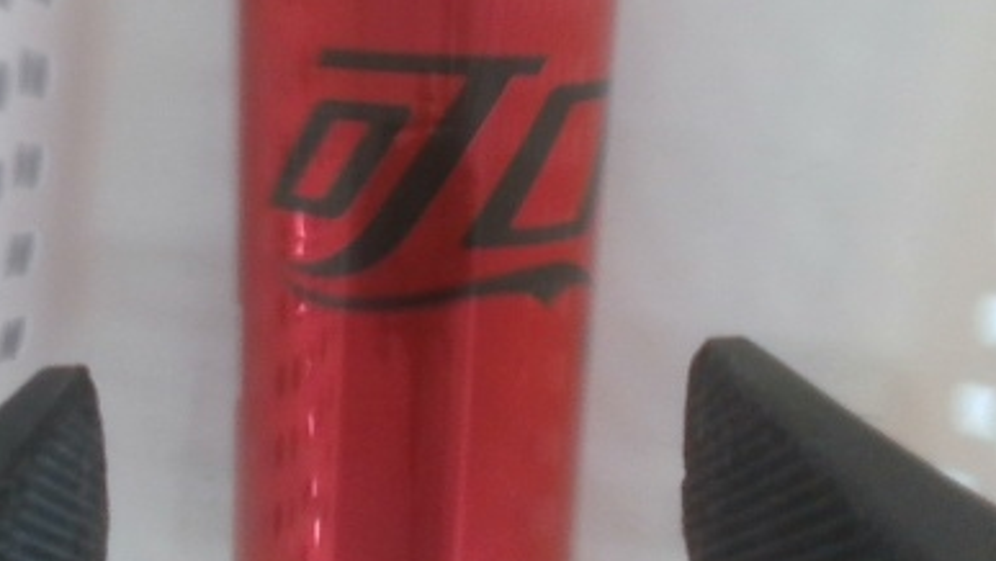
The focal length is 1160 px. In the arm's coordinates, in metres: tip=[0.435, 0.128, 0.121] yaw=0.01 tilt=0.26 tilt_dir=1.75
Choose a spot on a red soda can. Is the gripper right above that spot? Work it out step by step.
Red soda can: pixel (425, 222)
Spot straight below the gripper: (408, 329)
Error right in the picture: about 0.003 m
Error up in the picture: about 0.016 m
Picture right, in the arm's axes = (cos(yaw), sin(yaw)) = (cos(0.01), sin(0.01)) = (1.000, 0.010)
Picture up, in the arm's axes = (-sin(yaw), cos(yaw)) = (-0.010, 1.000)
Move = error right * picture right + error up * picture up = 0.003 * (1.000, 0.010) + 0.016 * (-0.010, 1.000) = (0.003, 0.016) m
Target = tip + move = (0.435, 0.128) + (0.003, 0.016) = (0.438, 0.144) m
Length of the move = sqrt(0.003^2 + 0.016^2) = 0.016 m
Lined up (within 0.02 m)? 0.016 < 0.02, so yes
